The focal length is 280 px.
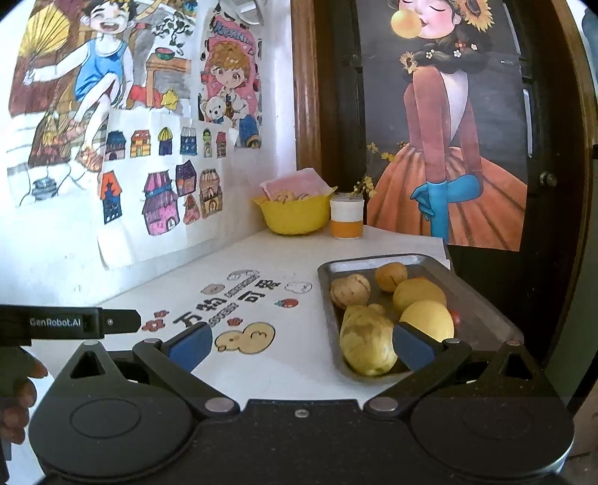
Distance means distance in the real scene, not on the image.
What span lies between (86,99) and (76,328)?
366 millimetres

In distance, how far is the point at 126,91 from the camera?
33.5 centimetres

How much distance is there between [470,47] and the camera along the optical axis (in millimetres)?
636

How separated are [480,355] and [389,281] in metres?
0.302

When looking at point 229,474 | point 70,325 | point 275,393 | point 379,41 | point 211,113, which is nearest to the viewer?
point 229,474

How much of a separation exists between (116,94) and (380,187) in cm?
85.4

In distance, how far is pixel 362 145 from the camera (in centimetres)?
92.5

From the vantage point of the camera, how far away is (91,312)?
139 millimetres

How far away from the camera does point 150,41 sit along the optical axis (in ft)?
1.108

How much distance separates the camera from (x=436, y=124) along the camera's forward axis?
0.795 metres

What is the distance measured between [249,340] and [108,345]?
6.62 inches

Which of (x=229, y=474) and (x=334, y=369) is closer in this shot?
(x=229, y=474)

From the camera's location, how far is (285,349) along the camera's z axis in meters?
0.277

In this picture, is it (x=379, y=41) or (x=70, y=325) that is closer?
(x=70, y=325)

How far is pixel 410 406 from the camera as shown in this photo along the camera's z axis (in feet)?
0.176

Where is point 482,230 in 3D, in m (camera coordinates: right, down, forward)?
(0.637, -0.093, 0.837)

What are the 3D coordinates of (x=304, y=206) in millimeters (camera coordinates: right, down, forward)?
(6, -119, 650)

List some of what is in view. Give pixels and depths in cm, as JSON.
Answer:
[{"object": "metal tray", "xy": [482, 299], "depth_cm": 30.3}]
